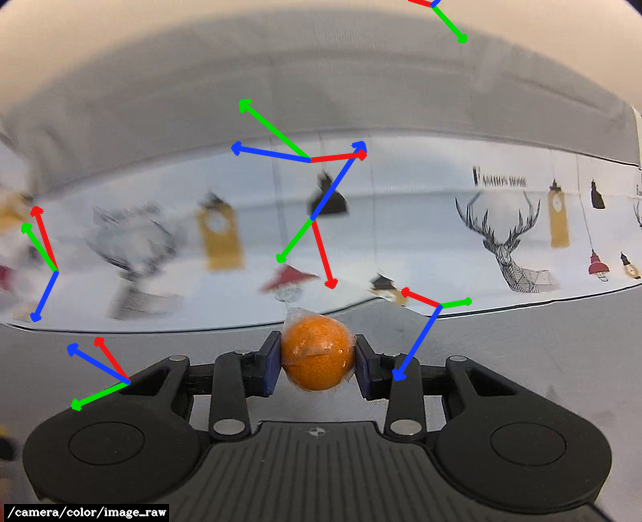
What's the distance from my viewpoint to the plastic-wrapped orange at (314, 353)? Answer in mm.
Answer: Its depth is about 113 millimeters.
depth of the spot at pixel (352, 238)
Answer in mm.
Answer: Depth: 436 millimeters.
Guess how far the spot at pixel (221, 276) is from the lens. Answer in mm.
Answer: 426 millimeters, roughly.
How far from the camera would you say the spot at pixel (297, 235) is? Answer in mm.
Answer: That's 435 millimeters.
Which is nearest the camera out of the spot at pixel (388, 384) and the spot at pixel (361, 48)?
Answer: The spot at pixel (388, 384) is closest.
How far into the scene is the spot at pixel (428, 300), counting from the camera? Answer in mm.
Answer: 383 millimeters or so.
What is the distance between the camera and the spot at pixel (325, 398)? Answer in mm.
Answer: Maybe 256 millimeters.
